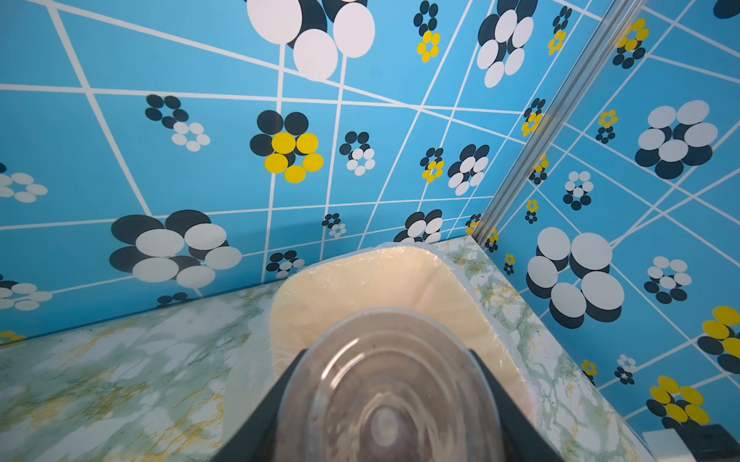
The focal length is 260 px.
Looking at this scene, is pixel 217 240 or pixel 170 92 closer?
pixel 170 92

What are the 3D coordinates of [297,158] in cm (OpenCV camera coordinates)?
(-13.3, -8.7, 40.7)

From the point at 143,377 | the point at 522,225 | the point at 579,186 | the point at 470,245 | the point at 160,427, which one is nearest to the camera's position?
the point at 160,427

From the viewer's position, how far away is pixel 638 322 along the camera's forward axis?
519 mm

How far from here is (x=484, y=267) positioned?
724 millimetres

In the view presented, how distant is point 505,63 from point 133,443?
29.73 inches

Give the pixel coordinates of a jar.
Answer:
(388, 392)

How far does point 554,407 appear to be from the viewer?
49.9cm

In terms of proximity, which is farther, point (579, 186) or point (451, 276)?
point (579, 186)

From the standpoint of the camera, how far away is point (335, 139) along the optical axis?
16.30 inches

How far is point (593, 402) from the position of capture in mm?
528

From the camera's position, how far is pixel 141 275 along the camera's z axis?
41.5 cm

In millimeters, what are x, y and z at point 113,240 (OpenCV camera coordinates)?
(-377, 30, 363)

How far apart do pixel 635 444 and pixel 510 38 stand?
73.3 centimetres

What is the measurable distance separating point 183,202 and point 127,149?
3.48 inches

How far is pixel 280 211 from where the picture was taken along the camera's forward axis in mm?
459

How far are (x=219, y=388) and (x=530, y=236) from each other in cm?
73.5

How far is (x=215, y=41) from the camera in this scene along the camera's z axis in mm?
275
